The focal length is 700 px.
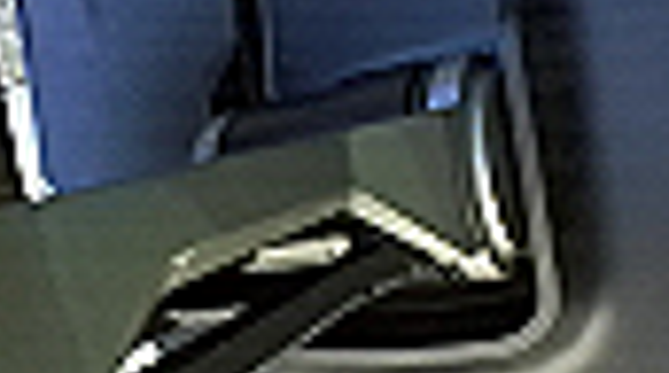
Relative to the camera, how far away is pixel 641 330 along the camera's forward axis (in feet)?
1.30

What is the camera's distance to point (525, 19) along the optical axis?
417 mm

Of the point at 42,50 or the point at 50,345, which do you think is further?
the point at 42,50

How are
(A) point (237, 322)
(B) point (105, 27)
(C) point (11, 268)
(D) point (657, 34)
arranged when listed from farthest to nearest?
(B) point (105, 27), (D) point (657, 34), (A) point (237, 322), (C) point (11, 268)

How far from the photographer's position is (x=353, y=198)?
0.29 meters

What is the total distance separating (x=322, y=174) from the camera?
0.27m

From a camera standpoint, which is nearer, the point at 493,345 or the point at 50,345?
the point at 50,345

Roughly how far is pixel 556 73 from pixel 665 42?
58 mm

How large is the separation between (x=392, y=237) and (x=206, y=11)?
0.30 metres

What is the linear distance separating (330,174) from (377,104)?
0.12m

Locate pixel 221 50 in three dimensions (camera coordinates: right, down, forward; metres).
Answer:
(-0.085, -0.101, 0.542)

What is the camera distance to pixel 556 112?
16.12 inches

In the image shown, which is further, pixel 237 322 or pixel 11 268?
pixel 237 322

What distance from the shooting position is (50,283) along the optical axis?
15.6cm

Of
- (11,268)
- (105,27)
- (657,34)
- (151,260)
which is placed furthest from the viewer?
(105,27)

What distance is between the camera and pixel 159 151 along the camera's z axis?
57.5 cm

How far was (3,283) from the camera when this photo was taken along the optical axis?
0.14m

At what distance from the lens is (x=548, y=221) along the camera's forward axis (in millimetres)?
398

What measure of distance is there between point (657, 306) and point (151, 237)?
313mm

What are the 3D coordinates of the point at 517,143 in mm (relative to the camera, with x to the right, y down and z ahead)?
(101, -23, 391)

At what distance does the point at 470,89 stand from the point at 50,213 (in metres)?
0.25

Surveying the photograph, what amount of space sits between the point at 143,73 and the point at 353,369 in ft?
0.95

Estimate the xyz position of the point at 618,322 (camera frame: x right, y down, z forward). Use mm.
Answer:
(165, 79, 400)
